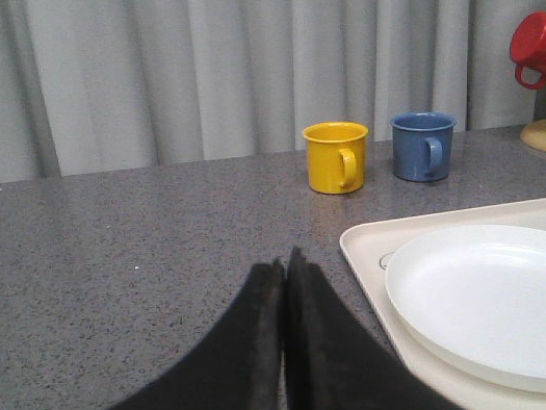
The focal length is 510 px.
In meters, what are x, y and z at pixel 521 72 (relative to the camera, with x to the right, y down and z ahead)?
(0.333, -0.178, 0.672)

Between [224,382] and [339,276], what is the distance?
1.238 ft

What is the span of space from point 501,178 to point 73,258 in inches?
19.36

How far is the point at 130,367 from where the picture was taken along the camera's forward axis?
358mm

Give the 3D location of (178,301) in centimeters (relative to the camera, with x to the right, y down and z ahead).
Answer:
(-7.7, 7.9, 42.5)

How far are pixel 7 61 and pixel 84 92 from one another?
101 mm

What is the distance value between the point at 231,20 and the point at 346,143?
25.6 cm

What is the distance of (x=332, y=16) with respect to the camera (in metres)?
0.713

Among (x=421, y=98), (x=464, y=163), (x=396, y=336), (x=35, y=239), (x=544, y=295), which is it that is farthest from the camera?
(x=421, y=98)

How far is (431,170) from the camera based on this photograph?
1.972 feet

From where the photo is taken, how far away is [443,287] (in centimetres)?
41.0

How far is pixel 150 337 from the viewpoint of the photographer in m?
0.385

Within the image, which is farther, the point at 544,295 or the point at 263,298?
the point at 544,295

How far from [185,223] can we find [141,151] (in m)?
0.221

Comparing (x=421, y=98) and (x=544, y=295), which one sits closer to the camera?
(x=544, y=295)

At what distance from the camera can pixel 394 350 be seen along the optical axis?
351 mm

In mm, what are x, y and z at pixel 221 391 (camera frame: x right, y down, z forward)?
(-7, 24, 69)

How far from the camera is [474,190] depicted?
1.931 ft

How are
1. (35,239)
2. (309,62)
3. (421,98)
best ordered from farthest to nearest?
1. (421,98)
2. (309,62)
3. (35,239)

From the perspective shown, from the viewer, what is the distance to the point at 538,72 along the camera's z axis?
27.79 inches

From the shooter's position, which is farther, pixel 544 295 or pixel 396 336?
pixel 544 295

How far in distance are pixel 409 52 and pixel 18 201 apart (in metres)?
0.571

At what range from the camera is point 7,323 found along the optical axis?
419mm
